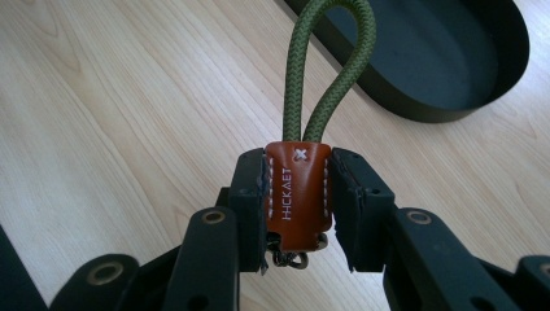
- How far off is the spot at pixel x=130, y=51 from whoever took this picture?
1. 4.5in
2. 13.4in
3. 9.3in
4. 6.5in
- 3. 9.3in
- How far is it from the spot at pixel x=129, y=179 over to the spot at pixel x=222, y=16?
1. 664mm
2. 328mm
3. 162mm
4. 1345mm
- 3. 162mm
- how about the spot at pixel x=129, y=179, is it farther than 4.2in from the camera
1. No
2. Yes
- 2. Yes
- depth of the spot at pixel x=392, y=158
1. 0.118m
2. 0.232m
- 2. 0.232m
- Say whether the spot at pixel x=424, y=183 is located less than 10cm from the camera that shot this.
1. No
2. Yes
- 1. No
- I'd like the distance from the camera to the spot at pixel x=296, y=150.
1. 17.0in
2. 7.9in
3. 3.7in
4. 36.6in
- 3. 3.7in
